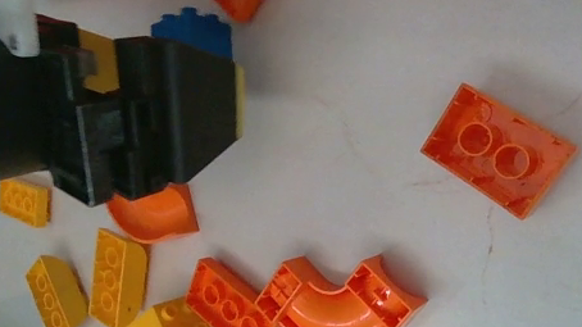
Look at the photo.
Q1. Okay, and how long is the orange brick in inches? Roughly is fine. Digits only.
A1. 2

